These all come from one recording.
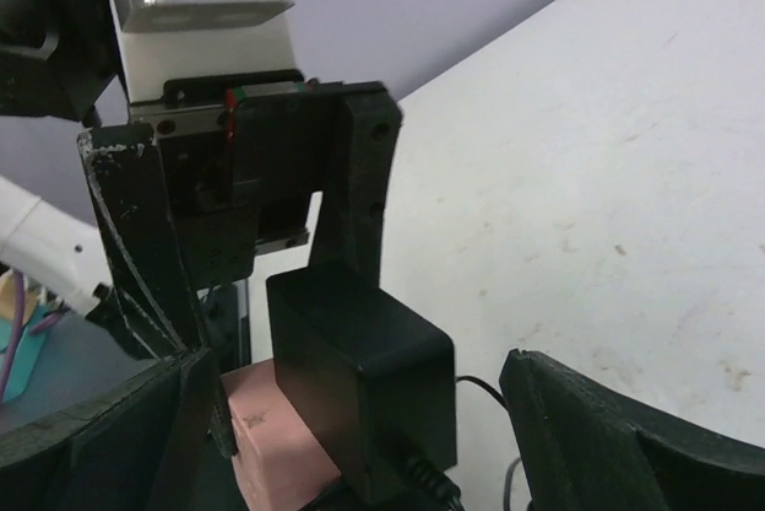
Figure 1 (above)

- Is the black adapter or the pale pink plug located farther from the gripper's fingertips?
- The pale pink plug
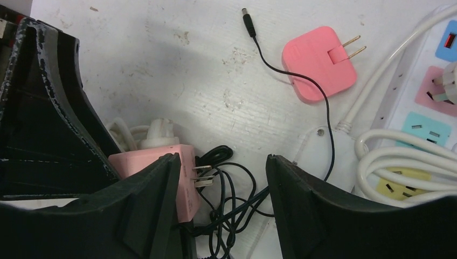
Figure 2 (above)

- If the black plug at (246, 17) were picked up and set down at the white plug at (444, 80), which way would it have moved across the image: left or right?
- Right
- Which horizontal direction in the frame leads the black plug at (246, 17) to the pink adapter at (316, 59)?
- Right
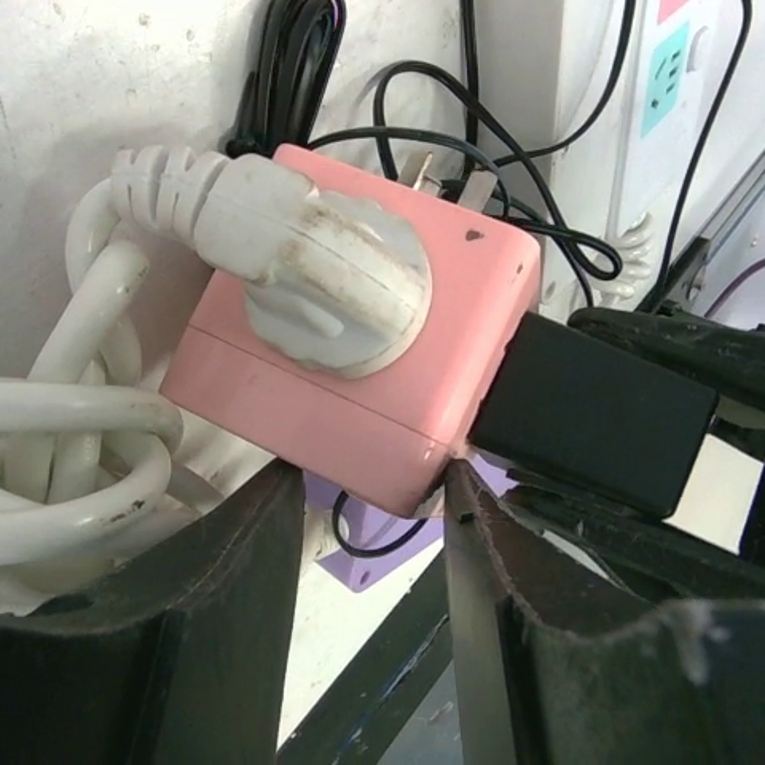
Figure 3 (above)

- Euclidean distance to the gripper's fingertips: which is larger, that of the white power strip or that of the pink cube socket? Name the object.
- The white power strip
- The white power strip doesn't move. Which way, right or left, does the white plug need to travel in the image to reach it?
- Right
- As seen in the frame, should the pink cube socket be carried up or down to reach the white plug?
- Up
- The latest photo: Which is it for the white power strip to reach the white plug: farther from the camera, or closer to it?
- Closer
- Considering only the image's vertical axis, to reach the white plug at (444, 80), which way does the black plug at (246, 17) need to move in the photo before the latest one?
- Down
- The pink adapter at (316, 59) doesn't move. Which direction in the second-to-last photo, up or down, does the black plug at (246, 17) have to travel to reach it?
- Down
